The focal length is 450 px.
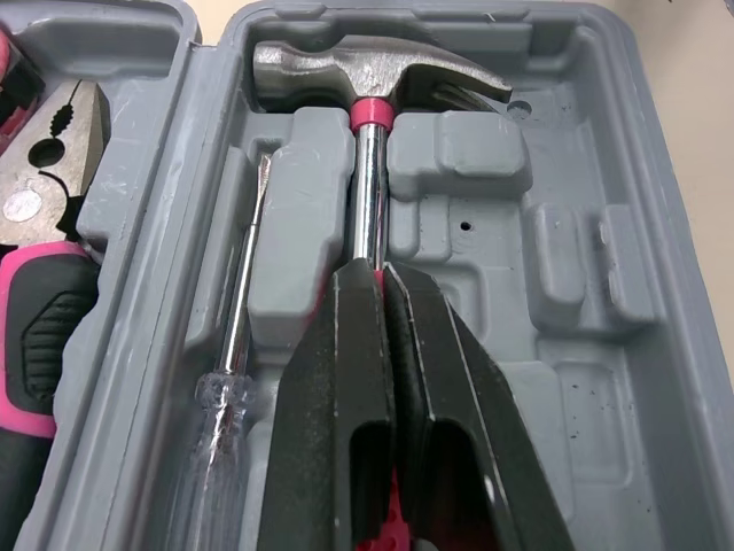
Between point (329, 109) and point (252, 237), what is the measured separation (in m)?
0.043

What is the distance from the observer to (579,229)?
4.27 inches

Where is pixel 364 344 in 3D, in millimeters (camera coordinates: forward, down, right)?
(66, 10, 0)

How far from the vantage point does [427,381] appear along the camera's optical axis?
0.200 ft

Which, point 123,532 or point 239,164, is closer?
point 123,532

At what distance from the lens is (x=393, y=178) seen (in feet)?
0.375

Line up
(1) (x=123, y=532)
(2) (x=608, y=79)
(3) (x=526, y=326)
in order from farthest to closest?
(2) (x=608, y=79) > (3) (x=526, y=326) > (1) (x=123, y=532)

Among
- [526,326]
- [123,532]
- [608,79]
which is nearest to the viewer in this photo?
[123,532]

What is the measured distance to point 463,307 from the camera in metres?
0.107

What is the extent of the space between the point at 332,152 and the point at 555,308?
0.222 ft

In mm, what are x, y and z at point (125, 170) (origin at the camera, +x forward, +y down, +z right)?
(118, -28, -64)

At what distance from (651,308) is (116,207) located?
13.0 centimetres

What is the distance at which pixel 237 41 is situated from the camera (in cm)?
13.1

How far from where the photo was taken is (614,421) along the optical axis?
95mm

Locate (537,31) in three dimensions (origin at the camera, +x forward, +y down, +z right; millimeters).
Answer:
(133, -73, 51)

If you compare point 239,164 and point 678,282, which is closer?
point 678,282

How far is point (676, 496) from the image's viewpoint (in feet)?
0.283

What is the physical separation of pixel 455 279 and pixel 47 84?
0.143 meters

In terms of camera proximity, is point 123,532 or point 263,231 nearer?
point 123,532

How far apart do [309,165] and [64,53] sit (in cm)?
10.0

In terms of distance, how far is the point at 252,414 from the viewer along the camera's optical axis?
0.097 meters

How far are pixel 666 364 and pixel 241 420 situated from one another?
91 millimetres

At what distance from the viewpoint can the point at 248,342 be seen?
0.336 ft
